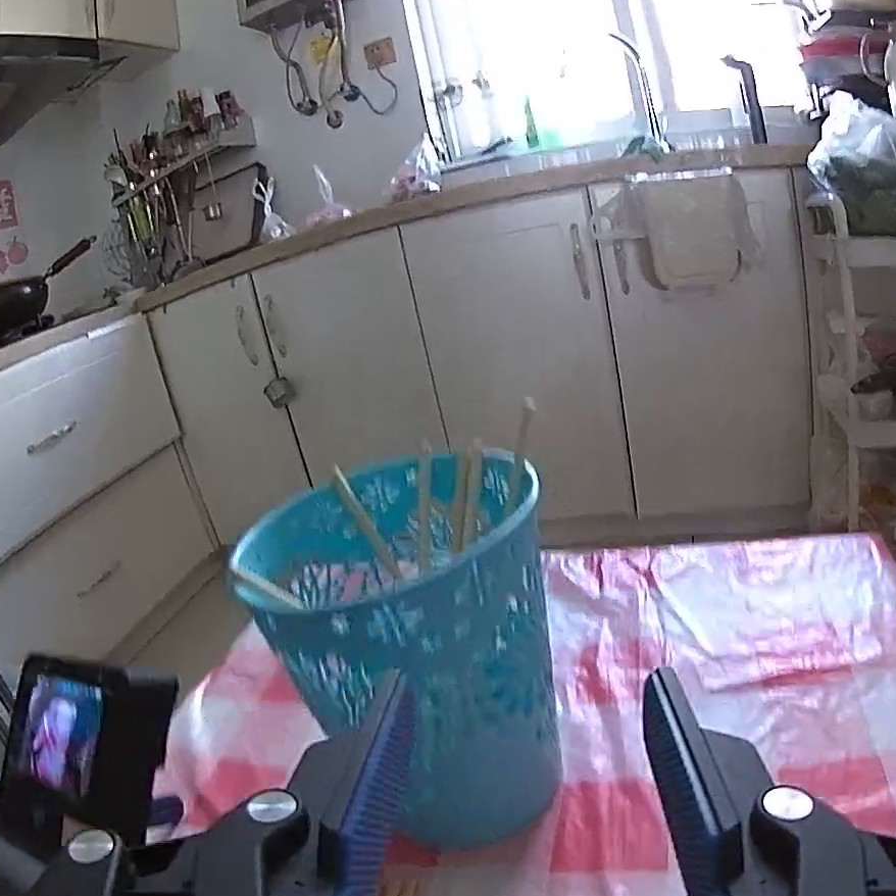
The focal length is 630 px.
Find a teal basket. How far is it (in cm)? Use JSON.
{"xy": [465, 631], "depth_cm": 21.7}
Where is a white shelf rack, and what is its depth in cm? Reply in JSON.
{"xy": [845, 252], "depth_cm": 73.9}
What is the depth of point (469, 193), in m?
1.039
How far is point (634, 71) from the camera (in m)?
1.318
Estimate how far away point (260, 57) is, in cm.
134.5
